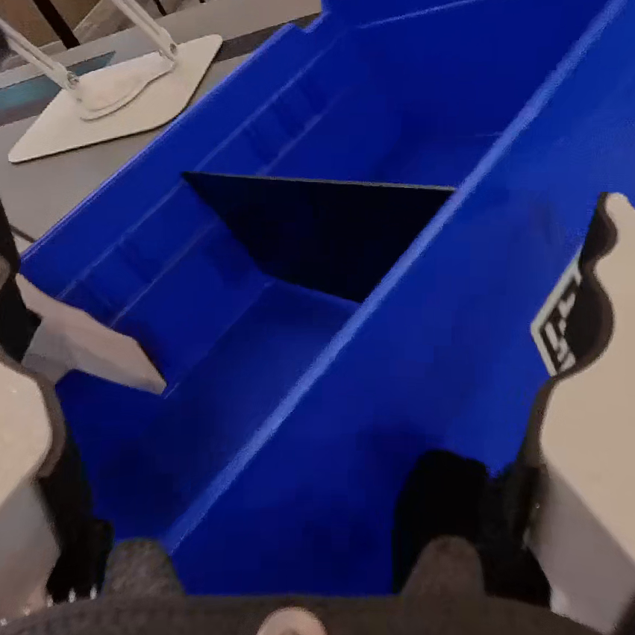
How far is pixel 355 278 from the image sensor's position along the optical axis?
10.02 inches

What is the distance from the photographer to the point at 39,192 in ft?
1.75

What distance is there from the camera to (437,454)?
0.15 metres

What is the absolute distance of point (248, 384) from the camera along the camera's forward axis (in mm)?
278

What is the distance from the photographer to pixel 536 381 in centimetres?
16.9

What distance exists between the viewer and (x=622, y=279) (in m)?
0.10

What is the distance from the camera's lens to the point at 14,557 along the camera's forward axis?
2.67 inches

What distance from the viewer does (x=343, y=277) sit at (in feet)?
0.86

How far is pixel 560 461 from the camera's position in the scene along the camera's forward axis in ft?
0.24
